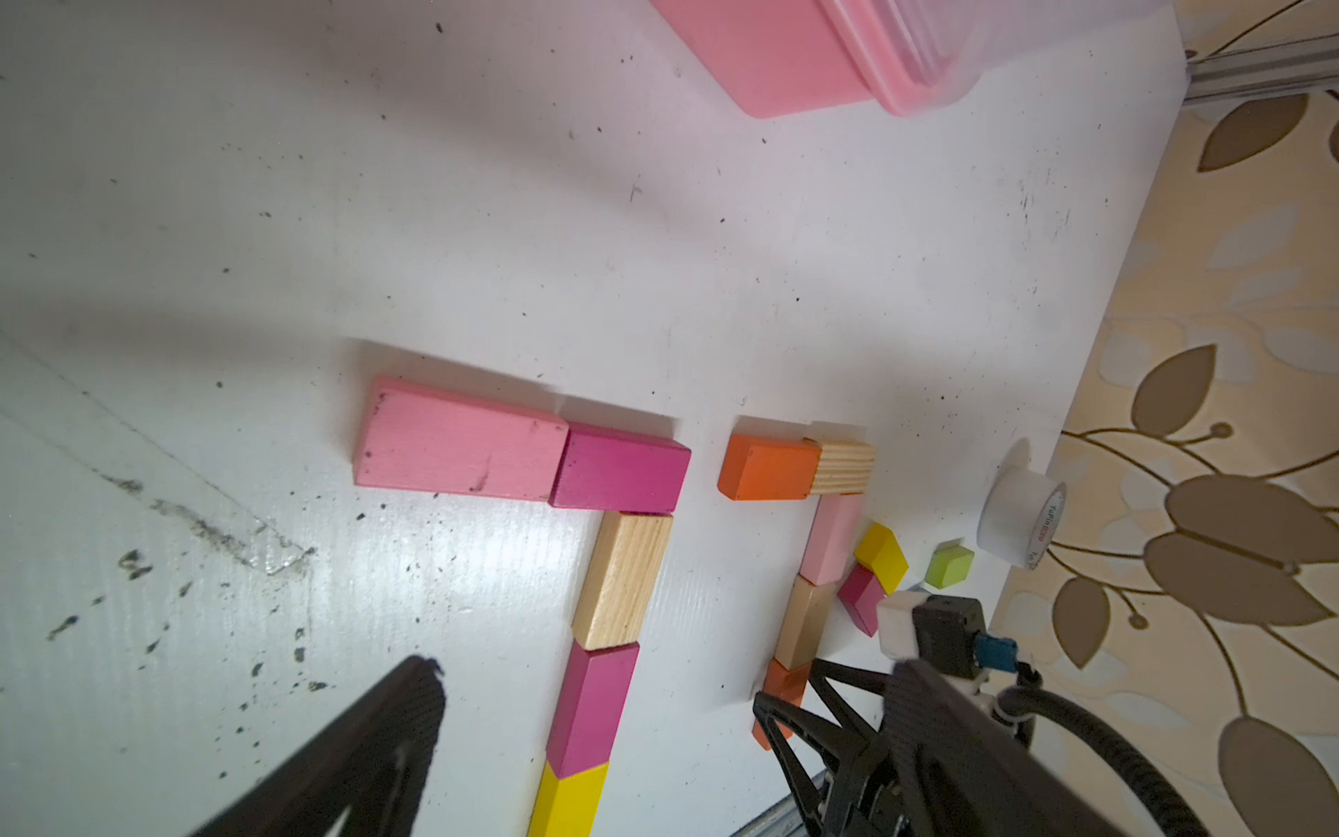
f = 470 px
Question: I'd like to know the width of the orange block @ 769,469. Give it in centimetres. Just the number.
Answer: 3.1

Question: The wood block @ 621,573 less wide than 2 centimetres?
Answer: No

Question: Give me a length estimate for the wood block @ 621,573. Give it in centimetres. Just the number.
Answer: 6.0

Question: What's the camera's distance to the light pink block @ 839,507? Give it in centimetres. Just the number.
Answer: 29.5

